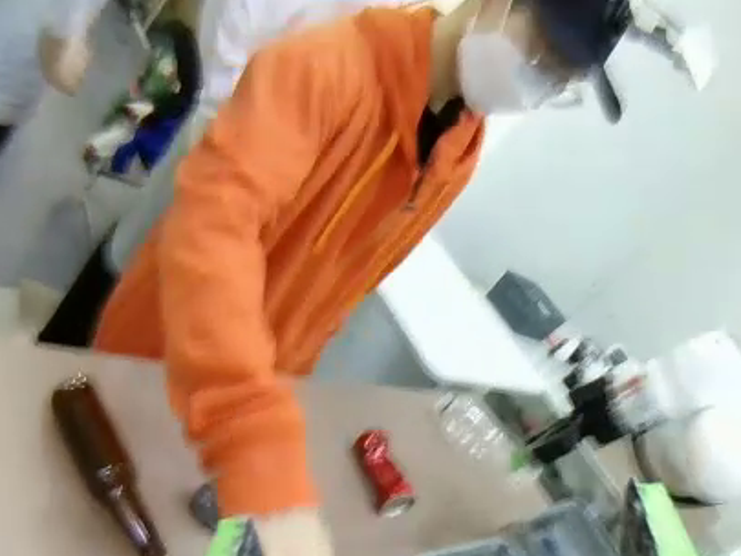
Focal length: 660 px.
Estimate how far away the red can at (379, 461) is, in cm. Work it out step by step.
True size ≈ 12.8 cm
Opposite edges: (368, 430), (399, 512)
Size in pixels = √((399 − 368)² + (512 − 430)²) = 88 px
Depth = focal length × true size / size in pixels = 660 × 12.8 / 88 = 96.0 cm
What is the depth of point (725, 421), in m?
0.77
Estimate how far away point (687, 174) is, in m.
3.16
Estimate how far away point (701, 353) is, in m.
0.80
